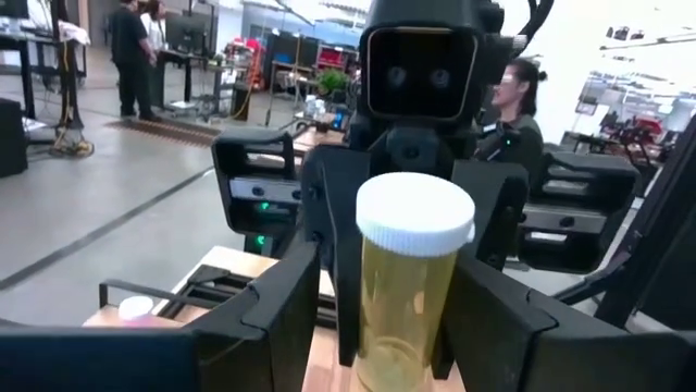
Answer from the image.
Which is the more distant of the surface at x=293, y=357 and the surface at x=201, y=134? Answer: surface at x=201, y=134
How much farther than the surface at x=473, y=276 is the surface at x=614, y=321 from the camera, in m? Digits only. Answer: 0.50
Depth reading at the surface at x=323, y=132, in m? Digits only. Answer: 2.30
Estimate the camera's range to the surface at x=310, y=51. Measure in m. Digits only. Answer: 4.79
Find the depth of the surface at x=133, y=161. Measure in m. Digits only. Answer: 3.58
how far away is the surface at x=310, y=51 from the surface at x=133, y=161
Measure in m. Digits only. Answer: 2.63
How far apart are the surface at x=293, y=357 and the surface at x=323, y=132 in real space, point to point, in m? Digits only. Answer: 2.28
